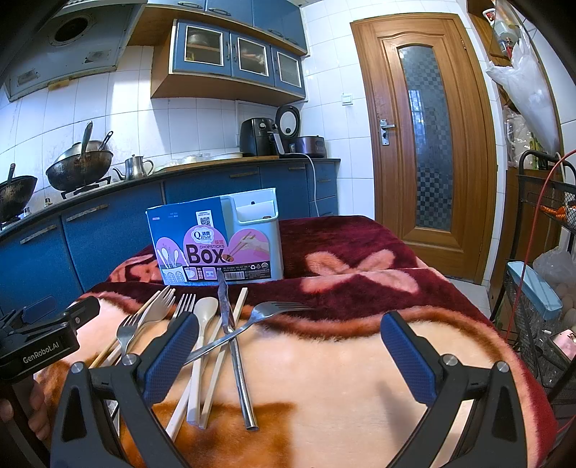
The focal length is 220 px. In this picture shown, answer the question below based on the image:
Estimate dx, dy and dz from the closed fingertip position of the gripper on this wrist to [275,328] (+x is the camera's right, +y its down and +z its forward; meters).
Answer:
(-0.013, 0.035, 0.063)

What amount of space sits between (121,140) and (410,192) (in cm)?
175.9

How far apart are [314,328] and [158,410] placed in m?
0.149

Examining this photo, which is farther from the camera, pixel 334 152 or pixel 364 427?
pixel 334 152

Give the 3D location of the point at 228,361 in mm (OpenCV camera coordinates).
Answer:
(-49, 90, 157)

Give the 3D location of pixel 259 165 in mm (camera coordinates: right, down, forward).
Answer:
(-139, -395, 973)

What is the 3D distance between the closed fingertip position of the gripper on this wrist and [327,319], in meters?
0.080

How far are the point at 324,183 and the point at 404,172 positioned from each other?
549mm

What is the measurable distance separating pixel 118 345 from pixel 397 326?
0.236 metres

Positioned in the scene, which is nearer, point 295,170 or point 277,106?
point 295,170

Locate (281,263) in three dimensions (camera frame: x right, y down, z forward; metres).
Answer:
(-0.010, 0.019, 0.303)

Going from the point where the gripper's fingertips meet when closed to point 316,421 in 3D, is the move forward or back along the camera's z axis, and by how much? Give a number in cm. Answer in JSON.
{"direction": "back", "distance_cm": 2.8}

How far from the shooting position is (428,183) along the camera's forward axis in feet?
3.805

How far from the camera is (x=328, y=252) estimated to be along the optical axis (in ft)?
1.154

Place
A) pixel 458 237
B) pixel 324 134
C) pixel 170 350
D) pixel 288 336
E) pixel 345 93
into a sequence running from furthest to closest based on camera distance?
pixel 324 134, pixel 345 93, pixel 458 237, pixel 288 336, pixel 170 350

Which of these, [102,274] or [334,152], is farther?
[334,152]

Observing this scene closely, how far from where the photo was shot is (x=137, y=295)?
0.261 m

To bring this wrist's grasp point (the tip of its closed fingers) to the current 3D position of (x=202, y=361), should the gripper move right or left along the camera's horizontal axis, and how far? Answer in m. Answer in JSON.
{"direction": "left", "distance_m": 0.071}

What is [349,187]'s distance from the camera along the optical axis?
60.58 inches

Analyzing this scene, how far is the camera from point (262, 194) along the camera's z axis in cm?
31.3

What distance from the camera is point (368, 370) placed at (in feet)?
0.442

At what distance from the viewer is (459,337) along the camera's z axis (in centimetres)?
13.7

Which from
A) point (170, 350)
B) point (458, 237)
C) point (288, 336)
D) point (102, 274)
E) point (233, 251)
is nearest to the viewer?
point (170, 350)

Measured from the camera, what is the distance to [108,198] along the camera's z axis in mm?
502

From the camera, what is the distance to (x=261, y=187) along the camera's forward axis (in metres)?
1.014

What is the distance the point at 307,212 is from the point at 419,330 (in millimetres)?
1208

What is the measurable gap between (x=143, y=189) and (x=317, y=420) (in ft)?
2.487
